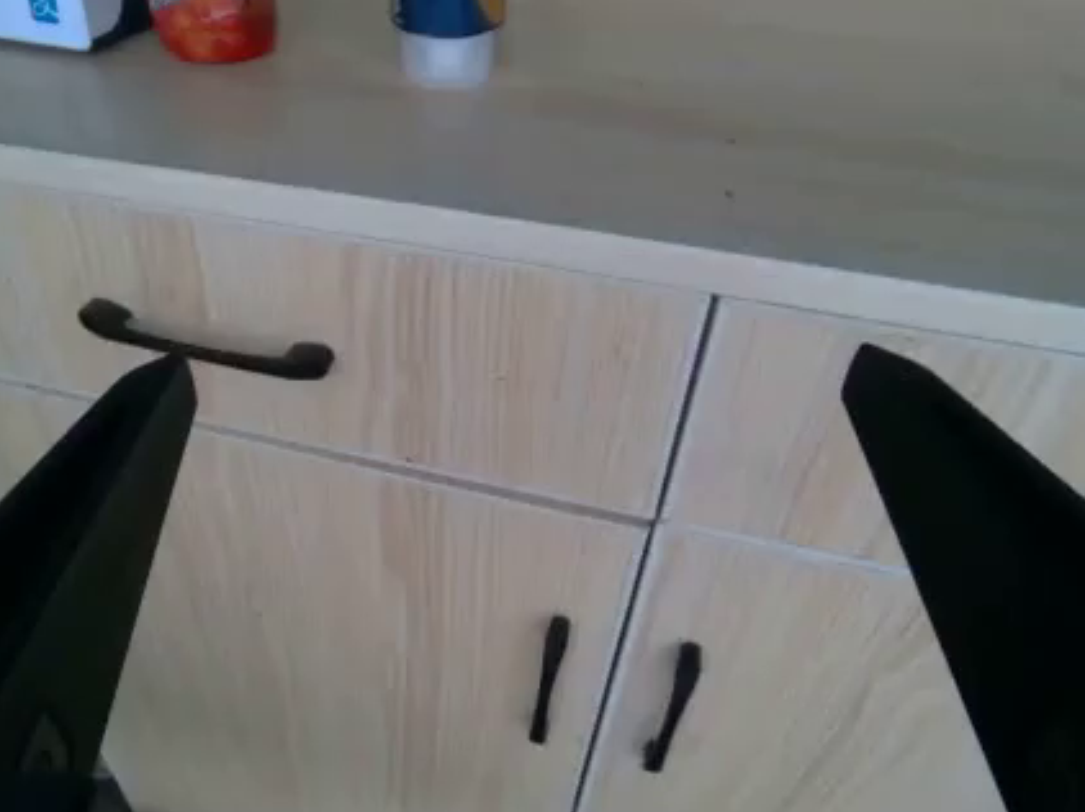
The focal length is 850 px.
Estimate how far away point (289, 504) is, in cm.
48.6
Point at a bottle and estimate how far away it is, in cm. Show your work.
Position in the image: (214, 1)
Edge pixels: (152, 6), (276, 6)
Apparent size = 276 - 152 = 124 px
Real size: about 6.2 cm
Depth = focal length * real size / apparent size = 850 * 6.2 / 124 = 42.5 cm
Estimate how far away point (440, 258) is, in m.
0.36
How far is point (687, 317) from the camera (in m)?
0.36
